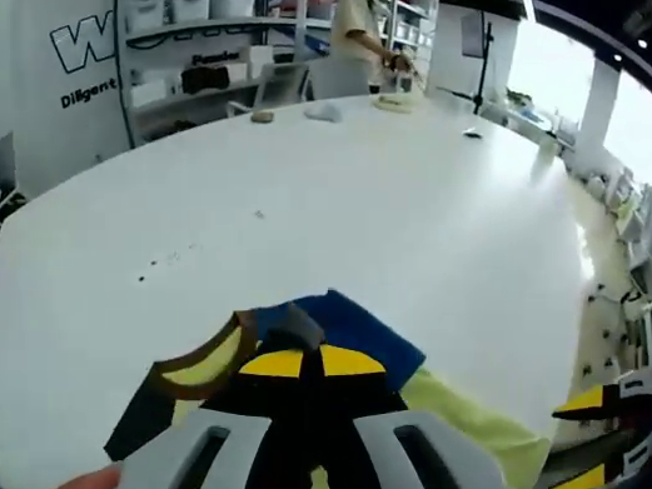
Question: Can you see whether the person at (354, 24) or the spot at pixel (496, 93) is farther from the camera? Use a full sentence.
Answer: Of the person at (354, 24) and the spot at pixel (496, 93), the more remote from the camera is the spot at pixel (496, 93).

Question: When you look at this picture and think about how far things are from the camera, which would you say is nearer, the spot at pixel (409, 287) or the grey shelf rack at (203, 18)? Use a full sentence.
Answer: Of the spot at pixel (409, 287) and the grey shelf rack at (203, 18), the one in front from the camera's view is the spot at pixel (409, 287).

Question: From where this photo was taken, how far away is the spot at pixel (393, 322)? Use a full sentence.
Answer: Relative to the camera, the spot at pixel (393, 322) sits at a depth of 316 millimetres.

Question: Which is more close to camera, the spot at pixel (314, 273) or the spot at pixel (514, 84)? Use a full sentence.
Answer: Depth-wise, of the spot at pixel (314, 273) and the spot at pixel (514, 84), the nearer is the spot at pixel (314, 273).

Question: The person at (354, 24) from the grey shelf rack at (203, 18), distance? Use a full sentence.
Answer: In the real scene, the person at (354, 24) and the grey shelf rack at (203, 18) are separated by 1095 millimetres, point to point.

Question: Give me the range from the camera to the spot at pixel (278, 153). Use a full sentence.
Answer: Looking through the camera, the spot at pixel (278, 153) is about 642 millimetres away.

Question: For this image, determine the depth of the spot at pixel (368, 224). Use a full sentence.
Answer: In camera coordinates, the spot at pixel (368, 224) has a depth of 455 millimetres.

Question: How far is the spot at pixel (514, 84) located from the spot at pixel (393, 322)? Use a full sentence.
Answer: From the spot at pixel (514, 84) to the spot at pixel (393, 322) it is 5332 millimetres.

